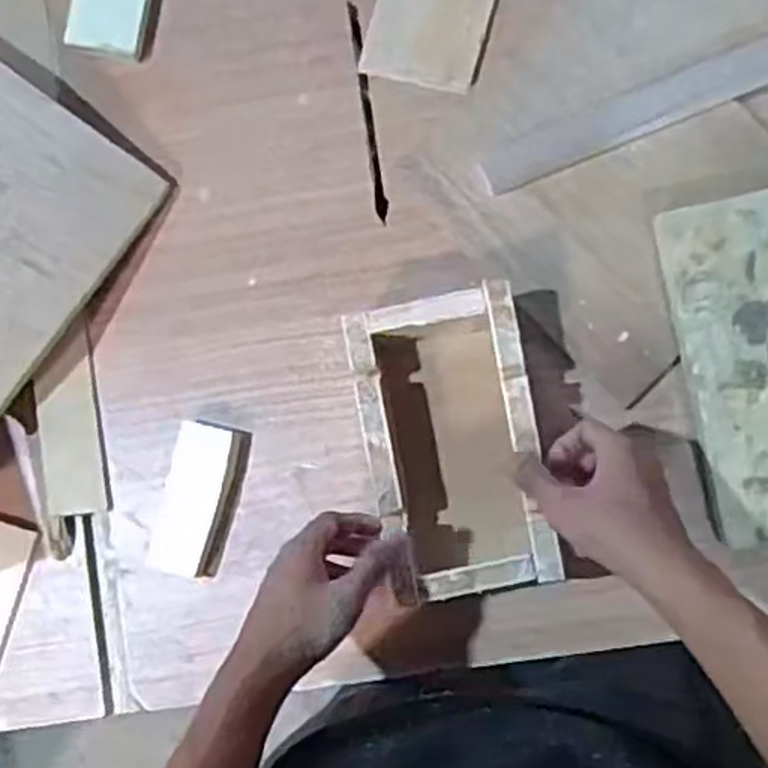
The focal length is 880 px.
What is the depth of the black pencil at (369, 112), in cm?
67.1
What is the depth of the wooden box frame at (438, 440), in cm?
62.0
